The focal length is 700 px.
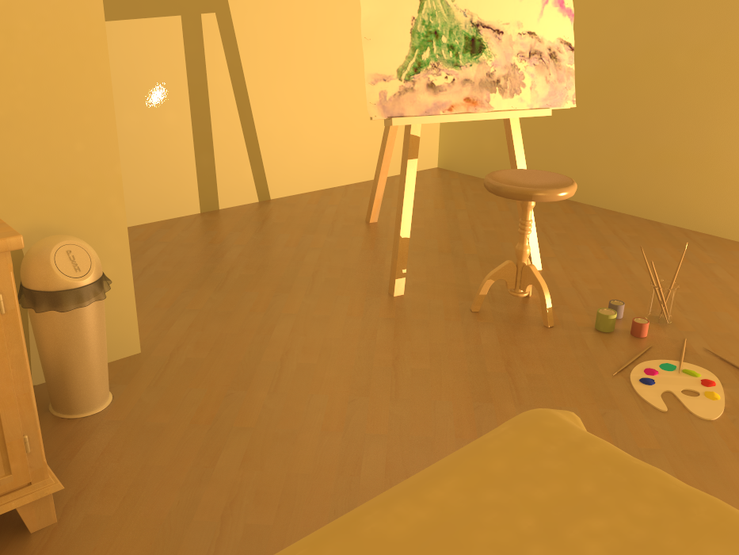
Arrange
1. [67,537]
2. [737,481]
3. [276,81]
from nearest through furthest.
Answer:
[67,537], [737,481], [276,81]

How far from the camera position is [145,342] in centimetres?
255

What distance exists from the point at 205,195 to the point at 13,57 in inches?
83.6

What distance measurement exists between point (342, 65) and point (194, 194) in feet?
4.19

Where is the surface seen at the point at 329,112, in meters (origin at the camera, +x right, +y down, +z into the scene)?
(-0.26, -1.05, 4.47)

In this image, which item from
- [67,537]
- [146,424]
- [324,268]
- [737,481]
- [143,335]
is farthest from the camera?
[324,268]

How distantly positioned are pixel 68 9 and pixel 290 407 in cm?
133

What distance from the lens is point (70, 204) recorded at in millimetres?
2159

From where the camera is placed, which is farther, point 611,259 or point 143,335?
point 611,259

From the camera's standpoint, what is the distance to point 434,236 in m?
3.75

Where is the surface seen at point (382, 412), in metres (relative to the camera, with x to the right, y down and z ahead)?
(0.04, 0.41, 2.15)

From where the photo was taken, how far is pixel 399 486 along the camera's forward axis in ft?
3.86

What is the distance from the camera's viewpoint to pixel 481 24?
9.52 ft

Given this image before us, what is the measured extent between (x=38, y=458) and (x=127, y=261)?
0.88 meters

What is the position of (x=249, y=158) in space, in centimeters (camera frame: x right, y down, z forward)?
(-72, -71, 418)

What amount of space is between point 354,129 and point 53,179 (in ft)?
9.11

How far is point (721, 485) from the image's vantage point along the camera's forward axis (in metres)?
1.86

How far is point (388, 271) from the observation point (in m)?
3.25

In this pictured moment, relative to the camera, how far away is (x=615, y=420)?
2.13m

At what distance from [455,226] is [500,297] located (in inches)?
39.6

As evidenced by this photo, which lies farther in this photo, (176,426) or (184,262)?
(184,262)

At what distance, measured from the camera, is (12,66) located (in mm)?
1941

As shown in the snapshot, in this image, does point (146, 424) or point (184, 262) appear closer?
point (146, 424)
